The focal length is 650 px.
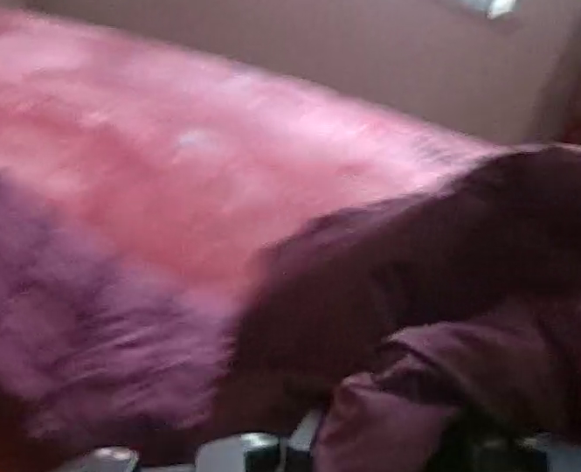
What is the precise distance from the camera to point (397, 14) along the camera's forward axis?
91.02 inches

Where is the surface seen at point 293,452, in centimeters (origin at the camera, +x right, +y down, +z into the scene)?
(0.0, 3.5, 10.2)

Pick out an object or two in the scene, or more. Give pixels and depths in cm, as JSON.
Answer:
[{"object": "pink bedspread", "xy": [78, 120], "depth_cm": 77.7}]

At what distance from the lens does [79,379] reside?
30.1 centimetres

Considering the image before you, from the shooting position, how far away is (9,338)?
30.2cm

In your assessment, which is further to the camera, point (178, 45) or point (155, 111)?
point (178, 45)

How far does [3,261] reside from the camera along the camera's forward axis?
13.33 inches

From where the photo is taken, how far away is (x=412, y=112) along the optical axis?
243.1 centimetres

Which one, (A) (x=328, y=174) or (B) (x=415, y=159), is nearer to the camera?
(A) (x=328, y=174)

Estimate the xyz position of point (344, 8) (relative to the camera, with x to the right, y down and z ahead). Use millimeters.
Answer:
(180, -842, 2308)

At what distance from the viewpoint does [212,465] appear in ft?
0.299

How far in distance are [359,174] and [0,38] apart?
2.344 feet

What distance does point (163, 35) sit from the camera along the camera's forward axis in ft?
7.678

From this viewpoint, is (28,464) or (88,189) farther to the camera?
(88,189)

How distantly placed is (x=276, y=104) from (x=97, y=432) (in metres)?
0.992

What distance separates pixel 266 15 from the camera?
7.611 ft

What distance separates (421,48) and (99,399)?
89.73 inches

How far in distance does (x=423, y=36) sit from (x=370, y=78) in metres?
0.255
